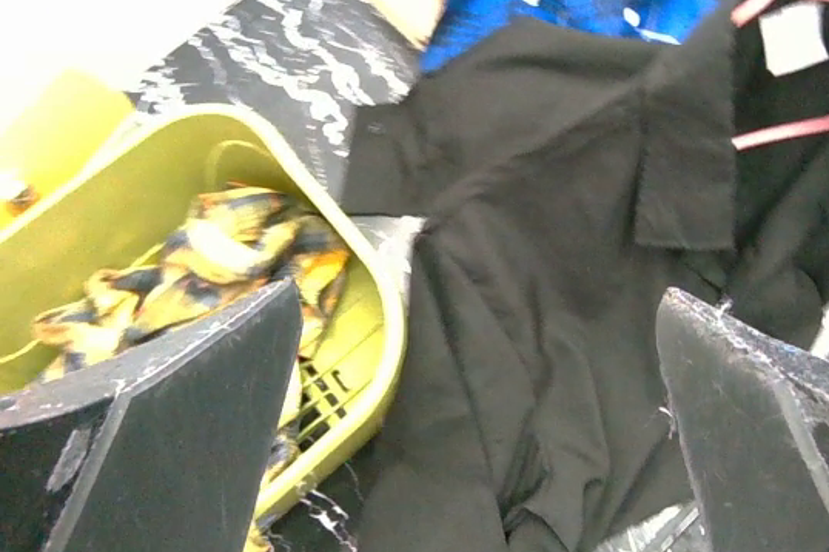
The left/right displacement of the white label at pixel <792, 28> relative to the tool tip is 0.164 meters right.
In the left-right direction, the shirt at pixel <580, 182> is displaced from the claw by 0.066 meters right.
Relative to the camera, the shirt at pixel <580, 182> sits at a depth of 0.403 meters.
